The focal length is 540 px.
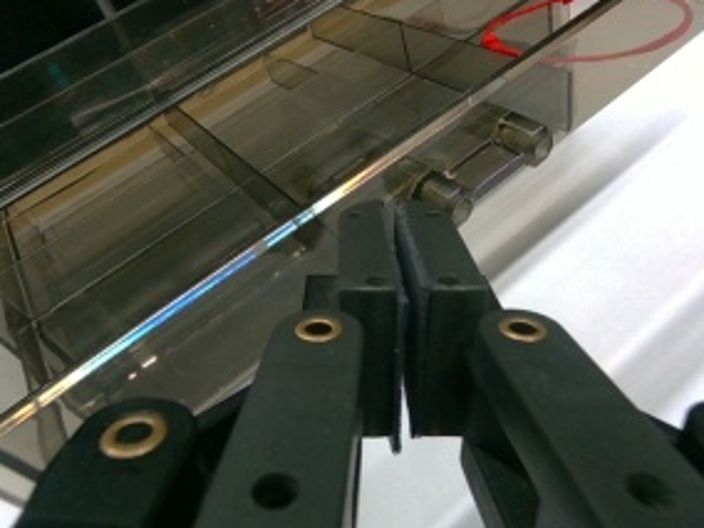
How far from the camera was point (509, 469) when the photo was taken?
72 mm

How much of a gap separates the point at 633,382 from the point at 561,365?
11.6 centimetres

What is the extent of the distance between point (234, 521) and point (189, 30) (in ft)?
0.818

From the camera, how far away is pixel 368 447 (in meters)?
0.173

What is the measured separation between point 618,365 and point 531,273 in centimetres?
4.8

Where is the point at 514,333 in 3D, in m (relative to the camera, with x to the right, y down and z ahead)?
(0.023, 0.010, 0.077)

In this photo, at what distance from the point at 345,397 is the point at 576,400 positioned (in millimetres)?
26

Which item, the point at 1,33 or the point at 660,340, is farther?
the point at 1,33

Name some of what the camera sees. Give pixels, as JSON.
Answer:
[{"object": "latch", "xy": [479, 164]}]

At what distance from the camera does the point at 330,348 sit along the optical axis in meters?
0.071

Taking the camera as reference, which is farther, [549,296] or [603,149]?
[603,149]

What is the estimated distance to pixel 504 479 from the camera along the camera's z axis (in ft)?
0.237

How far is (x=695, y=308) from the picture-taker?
0.572 feet

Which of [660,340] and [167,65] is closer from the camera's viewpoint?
[660,340]

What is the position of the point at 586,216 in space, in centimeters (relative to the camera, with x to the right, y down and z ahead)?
(9.4, -1.9, 21.6)

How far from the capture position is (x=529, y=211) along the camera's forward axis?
8.97 inches

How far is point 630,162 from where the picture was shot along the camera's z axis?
23.1cm

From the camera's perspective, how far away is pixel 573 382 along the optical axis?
64mm
